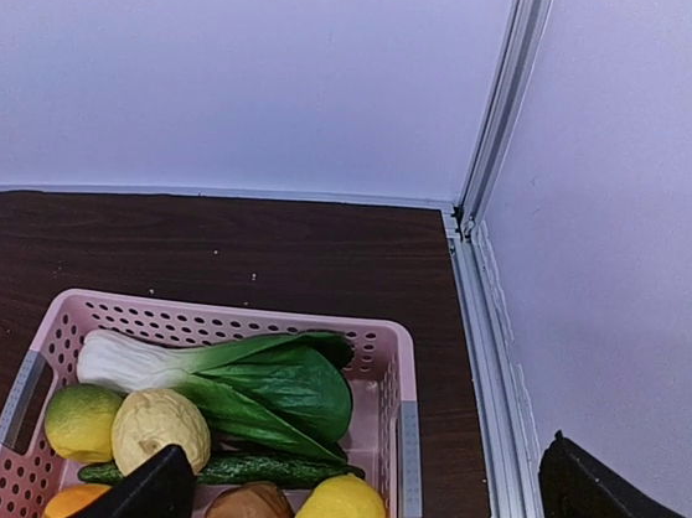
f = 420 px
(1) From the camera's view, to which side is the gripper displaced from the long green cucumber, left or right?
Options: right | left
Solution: right
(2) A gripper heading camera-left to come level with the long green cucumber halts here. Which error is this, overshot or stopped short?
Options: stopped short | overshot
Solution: stopped short
